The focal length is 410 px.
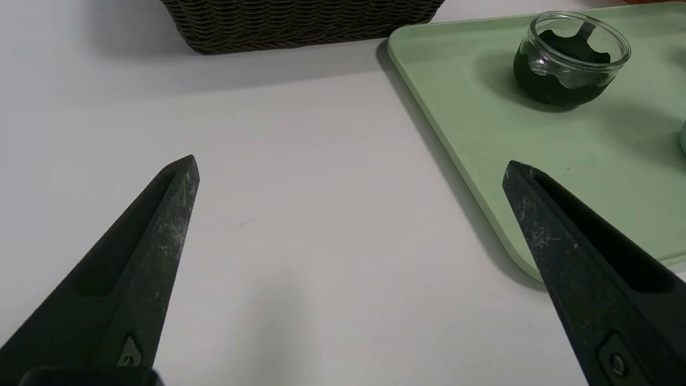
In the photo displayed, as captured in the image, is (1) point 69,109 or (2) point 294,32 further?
(2) point 294,32

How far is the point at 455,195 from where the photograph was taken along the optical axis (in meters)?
0.289

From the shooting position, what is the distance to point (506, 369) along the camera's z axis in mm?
222

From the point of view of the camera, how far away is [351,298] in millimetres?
236

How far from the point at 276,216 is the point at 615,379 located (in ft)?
0.677

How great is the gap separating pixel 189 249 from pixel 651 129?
370mm

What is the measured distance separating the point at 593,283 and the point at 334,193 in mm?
203

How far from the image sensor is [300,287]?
0.236 meters

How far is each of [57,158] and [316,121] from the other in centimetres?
18.6

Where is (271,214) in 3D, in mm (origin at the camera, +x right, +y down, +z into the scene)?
(-46, 14, 264)

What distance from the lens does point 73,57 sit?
0.338 meters

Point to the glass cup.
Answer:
(571, 59)

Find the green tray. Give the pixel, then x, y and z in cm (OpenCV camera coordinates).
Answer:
(472, 117), at (10.3, -6.1, 33.5)

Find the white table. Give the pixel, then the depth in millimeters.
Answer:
[293,175], 285 millimeters

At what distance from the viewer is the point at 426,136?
32.4 centimetres

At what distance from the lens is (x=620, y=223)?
28.7 centimetres

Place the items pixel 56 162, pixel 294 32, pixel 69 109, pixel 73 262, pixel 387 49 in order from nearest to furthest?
1. pixel 73 262
2. pixel 56 162
3. pixel 69 109
4. pixel 294 32
5. pixel 387 49

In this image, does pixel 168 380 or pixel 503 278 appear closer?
pixel 168 380

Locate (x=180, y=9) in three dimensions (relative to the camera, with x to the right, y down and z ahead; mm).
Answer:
(-127, -144, 311)

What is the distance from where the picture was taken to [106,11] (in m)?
0.386
